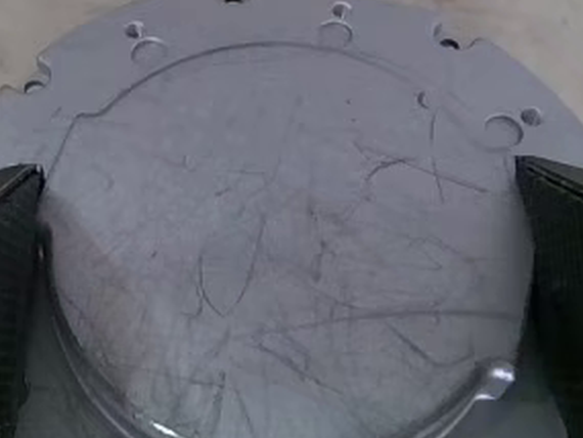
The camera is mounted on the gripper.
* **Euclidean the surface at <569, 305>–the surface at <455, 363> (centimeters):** 1.3
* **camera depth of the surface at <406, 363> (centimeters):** 9.1
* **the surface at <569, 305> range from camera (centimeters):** 8.9
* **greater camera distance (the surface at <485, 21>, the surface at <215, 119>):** surface at <485, 21>
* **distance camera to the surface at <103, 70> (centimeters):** 10.7
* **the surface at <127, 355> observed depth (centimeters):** 8.8
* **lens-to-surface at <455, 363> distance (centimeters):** 9.1
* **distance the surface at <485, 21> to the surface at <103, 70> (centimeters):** 8.6
